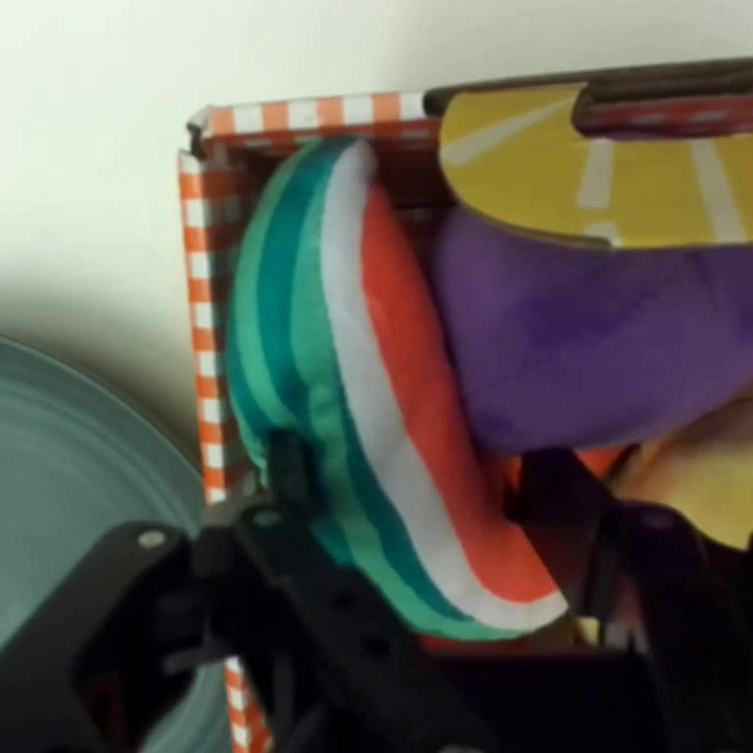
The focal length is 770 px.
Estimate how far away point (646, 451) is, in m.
0.185
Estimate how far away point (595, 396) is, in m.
0.138
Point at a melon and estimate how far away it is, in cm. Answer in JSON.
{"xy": [327, 345], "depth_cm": 13.6}
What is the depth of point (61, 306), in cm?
27.9
